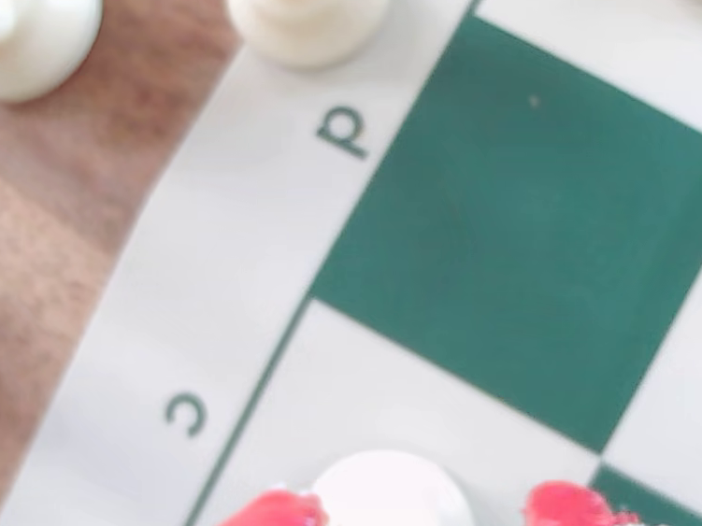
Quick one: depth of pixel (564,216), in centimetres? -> 12.5 centimetres.
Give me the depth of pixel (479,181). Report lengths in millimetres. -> 127 millimetres.
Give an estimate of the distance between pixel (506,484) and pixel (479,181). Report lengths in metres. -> 0.033 metres.
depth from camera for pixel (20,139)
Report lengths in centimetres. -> 13.9 centimetres.
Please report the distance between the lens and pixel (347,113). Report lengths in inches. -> 5.1 inches.
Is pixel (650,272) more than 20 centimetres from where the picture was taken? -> No.
